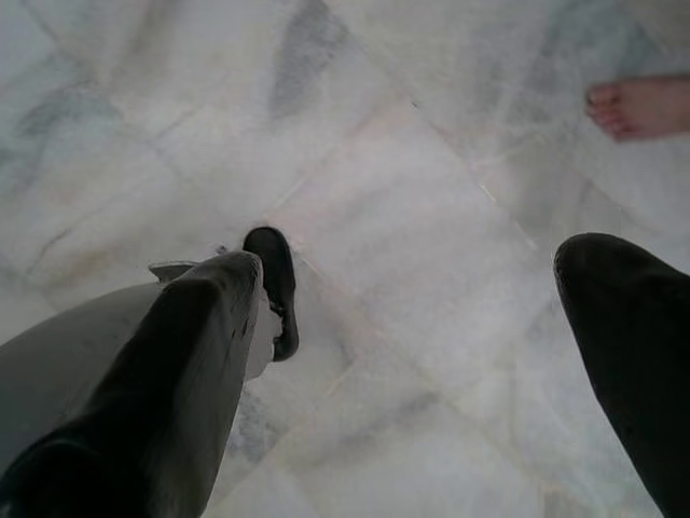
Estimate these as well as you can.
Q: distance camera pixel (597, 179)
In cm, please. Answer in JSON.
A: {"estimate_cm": 63.2}
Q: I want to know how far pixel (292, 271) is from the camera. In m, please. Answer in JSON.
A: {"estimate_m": 0.632}
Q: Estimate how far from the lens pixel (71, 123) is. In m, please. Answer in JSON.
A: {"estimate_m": 0.612}
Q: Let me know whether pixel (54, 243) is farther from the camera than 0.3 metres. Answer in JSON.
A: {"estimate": true}
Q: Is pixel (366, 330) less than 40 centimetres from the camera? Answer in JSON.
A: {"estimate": false}
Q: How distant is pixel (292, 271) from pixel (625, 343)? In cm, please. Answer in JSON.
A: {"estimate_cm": 57.1}
